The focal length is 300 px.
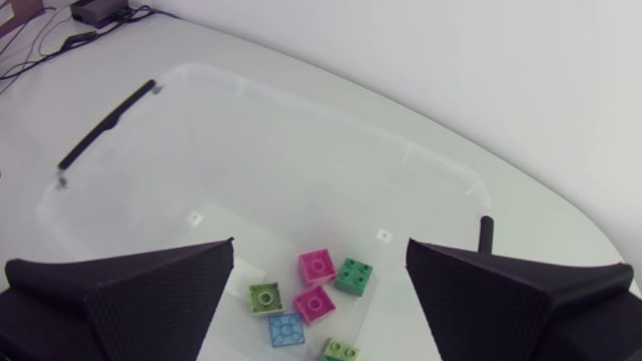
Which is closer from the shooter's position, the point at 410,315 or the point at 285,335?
the point at 285,335

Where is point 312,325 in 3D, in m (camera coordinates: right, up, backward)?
(-0.009, -0.152, -0.292)

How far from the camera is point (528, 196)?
451 millimetres

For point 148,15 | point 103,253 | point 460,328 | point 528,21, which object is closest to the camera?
point 460,328

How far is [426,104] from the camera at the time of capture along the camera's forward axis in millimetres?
521

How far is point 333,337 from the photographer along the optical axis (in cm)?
28.7

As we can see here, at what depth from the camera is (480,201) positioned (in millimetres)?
197

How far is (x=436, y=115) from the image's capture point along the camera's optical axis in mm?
527

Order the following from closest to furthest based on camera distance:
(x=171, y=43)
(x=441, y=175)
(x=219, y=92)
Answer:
(x=441, y=175), (x=219, y=92), (x=171, y=43)

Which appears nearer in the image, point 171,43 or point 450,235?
point 450,235

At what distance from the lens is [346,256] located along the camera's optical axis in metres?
0.345

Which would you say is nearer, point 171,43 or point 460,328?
point 460,328

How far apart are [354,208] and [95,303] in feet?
0.799

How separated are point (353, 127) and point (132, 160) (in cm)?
18.5

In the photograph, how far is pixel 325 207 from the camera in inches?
11.35

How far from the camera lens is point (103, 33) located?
569mm

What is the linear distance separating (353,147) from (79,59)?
0.714 metres

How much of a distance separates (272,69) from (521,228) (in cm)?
52.3

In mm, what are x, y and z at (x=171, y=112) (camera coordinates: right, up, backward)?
(-134, 60, -243)

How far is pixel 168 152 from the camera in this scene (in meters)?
0.263

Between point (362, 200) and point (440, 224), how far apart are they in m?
0.070

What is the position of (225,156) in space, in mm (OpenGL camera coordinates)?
(-95, 24, -292)

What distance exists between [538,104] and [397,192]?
0.366 metres
